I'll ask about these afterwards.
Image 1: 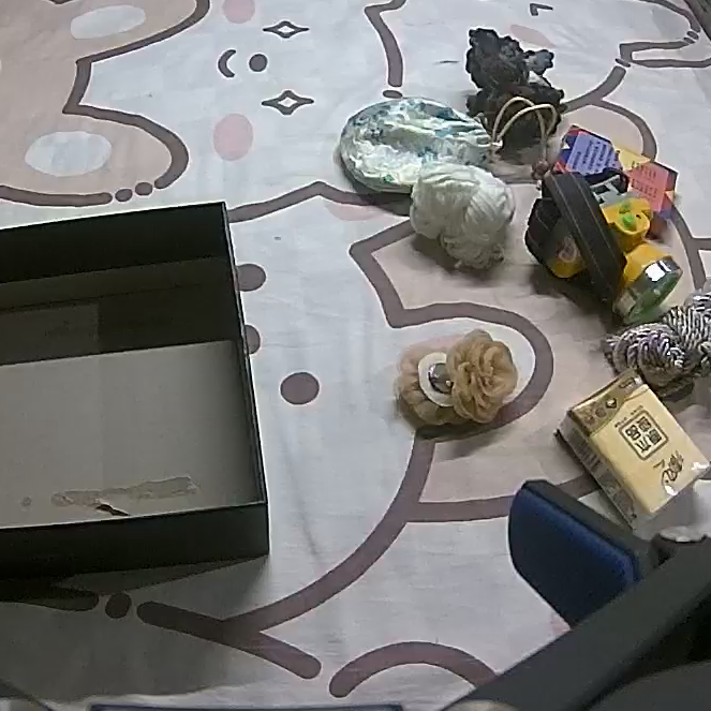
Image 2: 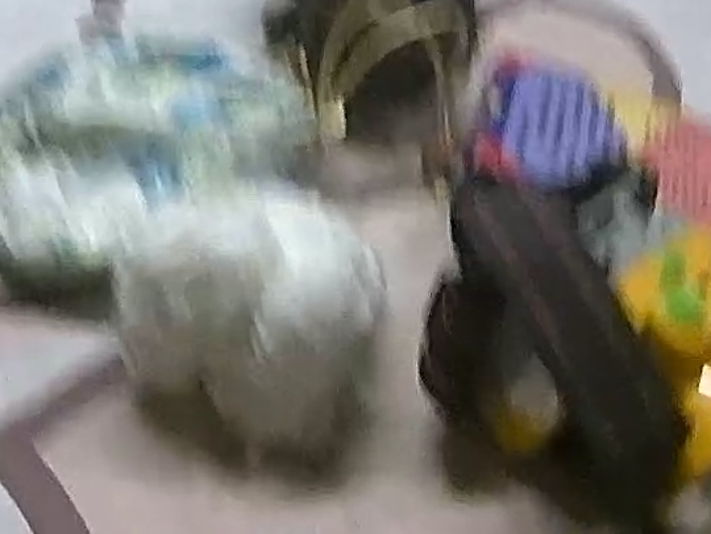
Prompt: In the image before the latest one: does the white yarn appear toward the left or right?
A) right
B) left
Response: A) right

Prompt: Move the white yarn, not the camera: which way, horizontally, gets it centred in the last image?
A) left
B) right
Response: B) right

